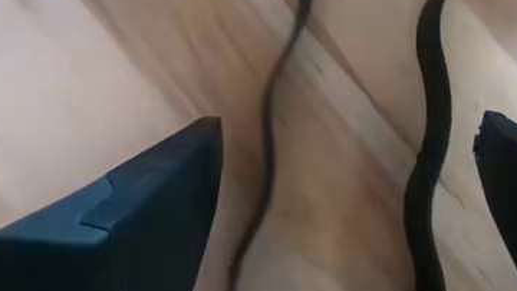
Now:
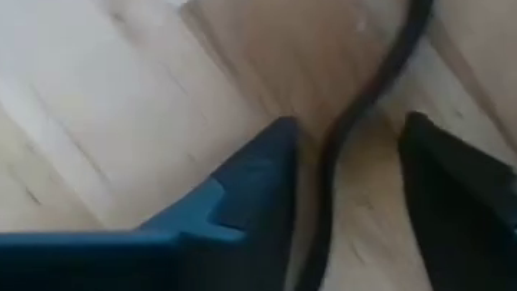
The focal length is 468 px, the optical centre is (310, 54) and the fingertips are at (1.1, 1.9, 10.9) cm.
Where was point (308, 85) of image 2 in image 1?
[188, 49]
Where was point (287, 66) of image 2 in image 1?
[170, 34]
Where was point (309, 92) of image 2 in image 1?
[190, 55]
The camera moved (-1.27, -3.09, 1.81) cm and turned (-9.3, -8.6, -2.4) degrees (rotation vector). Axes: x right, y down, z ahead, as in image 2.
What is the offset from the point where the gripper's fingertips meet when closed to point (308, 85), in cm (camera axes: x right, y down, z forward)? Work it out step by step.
Match in image 1: (188, 49)
Lens distortion: small
Without the rotation = (188, 49) rotated by (9.3, 8.6, 2.4) degrees = (261, -30)
Parallax in y = -30 - 85 = -115 px
Pixels from centre = -30 - 54 = -84 px
Depth = (focal length × move down - pixels from centre × move ahead) / parallax = (468 × (-3.09) - (-84) × 1.81) / (-115) = (-1446.12 - (-152.04)) / (-115) = -1294.08 / (-115) = 11.3 cm
Right of the camera = (x - centre x) × depth / focal length = (308 - 310) × 11.3 / 468 = 0.0 cm
Down from the camera = (y - centre y) × depth / focal length = (85 - 54) × 11.3 / 468 = 0.7 cm
Offset = (right, down, depth) - fingertips = (0.0, 0.7, 11.3) - (1.1, 1.9, 10.9) = (-1.1, -1.2, 0.4) cm
If I closed now, would that point be between the fingertips? maybe
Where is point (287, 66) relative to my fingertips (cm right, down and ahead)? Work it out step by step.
Match in image 1: (170, 34)
Lens distortion: small
Without the rotation = (170, 34) rotated by (9.3, 8.6, 2.4) degrees = (244, -46)
Parallax in y = -46 - 66 = -112 px
Pixels from centre = -46 - 54 = -100 px
Depth = (focal length × move down - pixels from centre × move ahead) / parallax = (468 × (-3.09) - (-100) × 1.81) / (-112) = (-1446.12 - (-181)) / (-112) = -1265.12 / (-112) = 11.3 cm
Right of the camera = (x - centre x) × depth / focal length = (287 - 310) × 11.3 / 468 = -0.6 cm
Down from the camera = (y - centre y) × depth / focal length = (66 - 54) × 11.3 / 468 = 0.3 cm
Offset = (right, down, depth) - fingertips = (-0.6, 0.3, 11.3) - (1.1, 1.9, 10.9) = (-1.7, -1.6, 0.4) cm
If I closed now, would that point be between the fingertips? maybe
